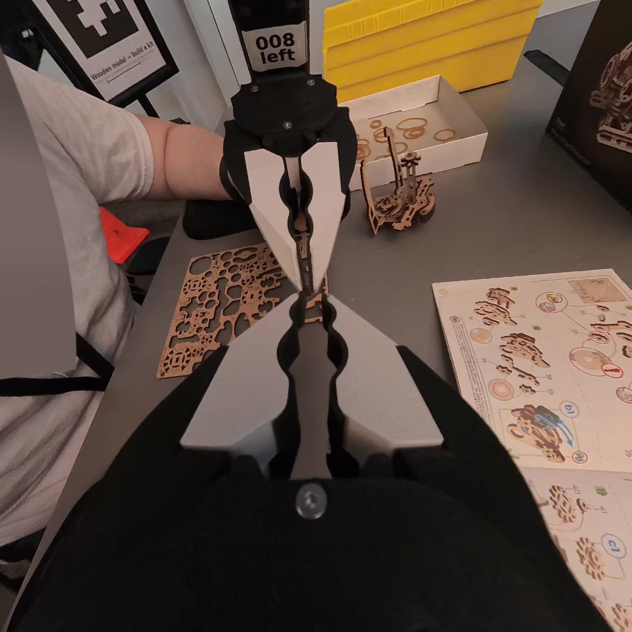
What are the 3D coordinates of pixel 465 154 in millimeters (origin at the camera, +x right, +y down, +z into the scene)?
(180, -195, 320)

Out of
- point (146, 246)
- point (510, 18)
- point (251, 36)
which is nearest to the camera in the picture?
point (251, 36)

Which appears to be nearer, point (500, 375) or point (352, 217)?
point (500, 375)

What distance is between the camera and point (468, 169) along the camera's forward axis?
326 mm

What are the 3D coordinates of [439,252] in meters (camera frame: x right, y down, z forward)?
(0.127, -0.065, 0.272)

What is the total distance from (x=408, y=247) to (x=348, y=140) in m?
0.14

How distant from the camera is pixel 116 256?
1543mm

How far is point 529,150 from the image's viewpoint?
32.0cm

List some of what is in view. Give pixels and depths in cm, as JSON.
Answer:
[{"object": "punched-out wooden sheet", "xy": [219, 307], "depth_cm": 29.9}, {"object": "part-built wooden model", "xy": [400, 201], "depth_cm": 29.8}]

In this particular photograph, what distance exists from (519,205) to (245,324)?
315mm

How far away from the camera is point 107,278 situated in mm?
308

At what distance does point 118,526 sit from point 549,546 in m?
0.08

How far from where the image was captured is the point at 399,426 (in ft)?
0.22

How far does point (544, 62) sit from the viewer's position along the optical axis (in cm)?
41.4

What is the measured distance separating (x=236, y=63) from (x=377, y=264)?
112.16 inches

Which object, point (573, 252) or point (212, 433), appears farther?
point (573, 252)

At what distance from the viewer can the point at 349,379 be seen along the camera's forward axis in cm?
8.1

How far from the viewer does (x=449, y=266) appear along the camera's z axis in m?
0.26
